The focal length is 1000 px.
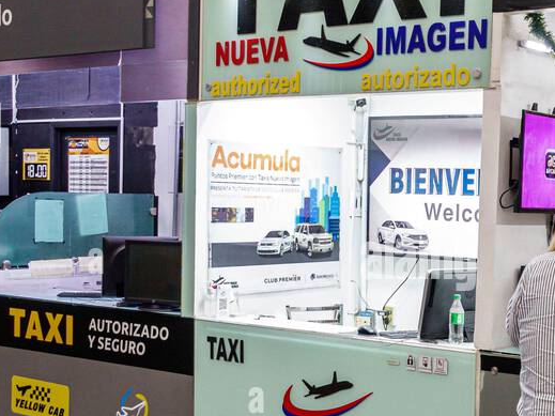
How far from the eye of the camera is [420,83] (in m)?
4.25

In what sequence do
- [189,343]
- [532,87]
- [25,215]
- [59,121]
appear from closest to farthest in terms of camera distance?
[532,87]
[189,343]
[25,215]
[59,121]

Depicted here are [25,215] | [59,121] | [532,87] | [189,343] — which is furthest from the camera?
[59,121]

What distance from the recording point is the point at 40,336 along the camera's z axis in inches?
230

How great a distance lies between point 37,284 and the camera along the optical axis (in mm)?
6389

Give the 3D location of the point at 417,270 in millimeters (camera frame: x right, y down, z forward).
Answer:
(760, 335, 5410)

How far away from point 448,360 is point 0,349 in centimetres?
307

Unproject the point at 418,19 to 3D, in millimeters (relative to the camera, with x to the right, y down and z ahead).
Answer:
(598, -789, 4278)

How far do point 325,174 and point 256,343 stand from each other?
124 cm

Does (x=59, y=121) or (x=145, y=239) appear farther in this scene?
(x=59, y=121)

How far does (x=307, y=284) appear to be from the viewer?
5489 mm

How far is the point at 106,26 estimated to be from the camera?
5499 mm

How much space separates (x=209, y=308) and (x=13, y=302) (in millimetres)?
1442

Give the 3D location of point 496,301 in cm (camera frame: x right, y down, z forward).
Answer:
(89, 38, 400)

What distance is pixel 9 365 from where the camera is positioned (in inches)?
237

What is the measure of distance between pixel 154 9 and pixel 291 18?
2.90 ft

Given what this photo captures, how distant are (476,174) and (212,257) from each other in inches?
56.5

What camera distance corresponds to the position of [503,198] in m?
4.04

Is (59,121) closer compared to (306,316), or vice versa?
(306,316)

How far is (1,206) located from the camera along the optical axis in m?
8.32

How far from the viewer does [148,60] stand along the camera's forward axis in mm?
5360

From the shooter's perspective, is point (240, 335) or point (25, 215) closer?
point (240, 335)

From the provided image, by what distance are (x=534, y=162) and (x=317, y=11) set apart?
1252 millimetres
